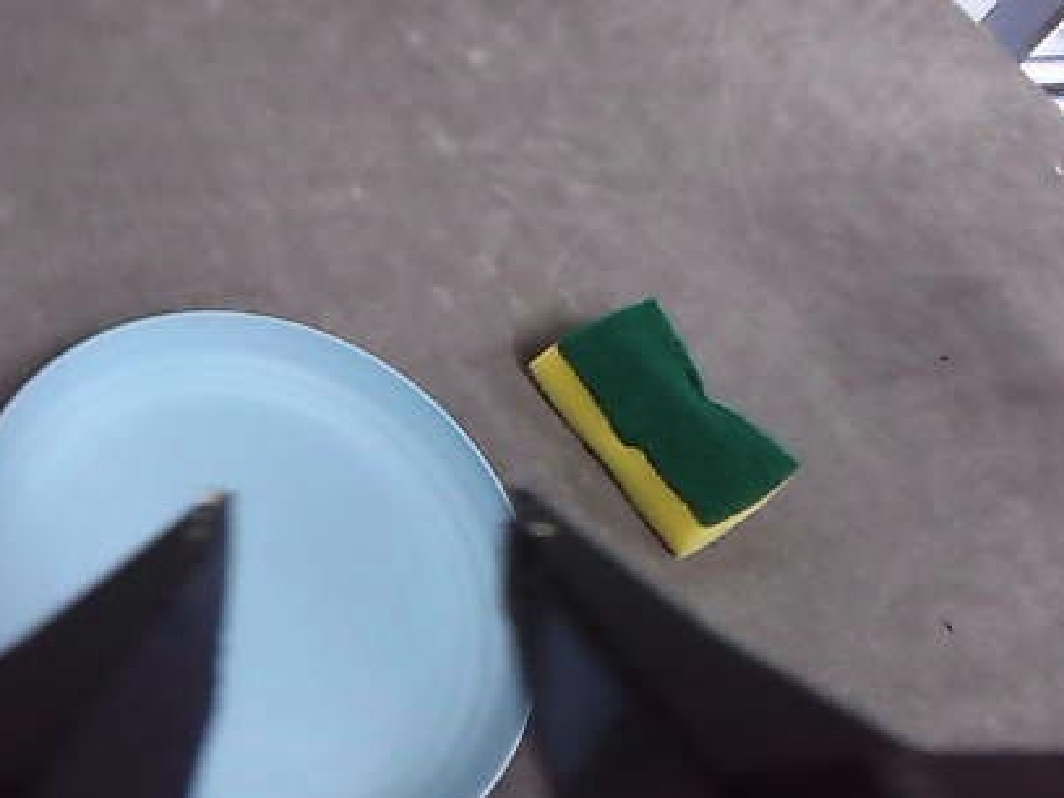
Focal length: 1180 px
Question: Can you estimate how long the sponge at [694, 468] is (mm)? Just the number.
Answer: 102

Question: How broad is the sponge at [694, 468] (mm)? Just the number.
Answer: 53

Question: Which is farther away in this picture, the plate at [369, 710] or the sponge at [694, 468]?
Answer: sponge

